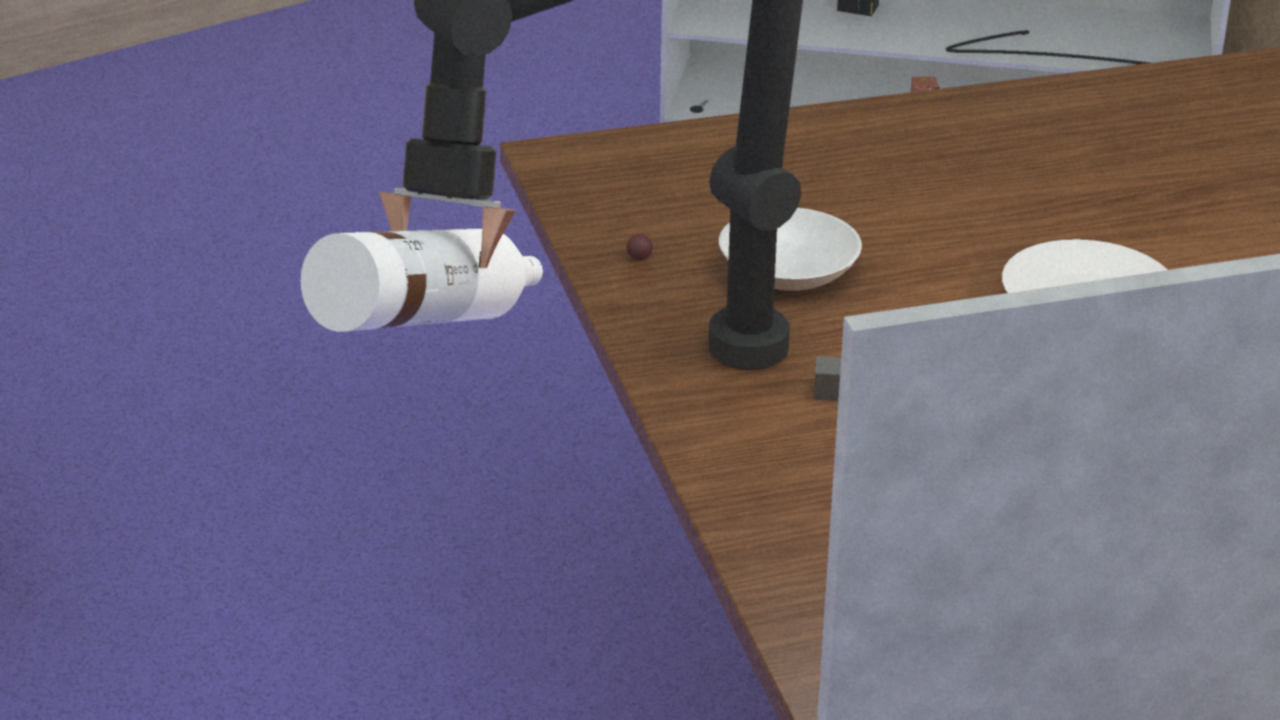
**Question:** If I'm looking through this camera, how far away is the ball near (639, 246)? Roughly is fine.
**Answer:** Around 2.7m

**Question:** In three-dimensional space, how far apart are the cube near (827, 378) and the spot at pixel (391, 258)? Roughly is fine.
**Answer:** Around 0.5m

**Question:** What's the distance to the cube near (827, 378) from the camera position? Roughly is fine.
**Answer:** Around 2.5m

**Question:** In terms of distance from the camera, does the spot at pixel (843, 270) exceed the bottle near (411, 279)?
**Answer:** Yep

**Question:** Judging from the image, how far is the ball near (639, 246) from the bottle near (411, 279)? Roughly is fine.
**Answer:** Around 0.6m

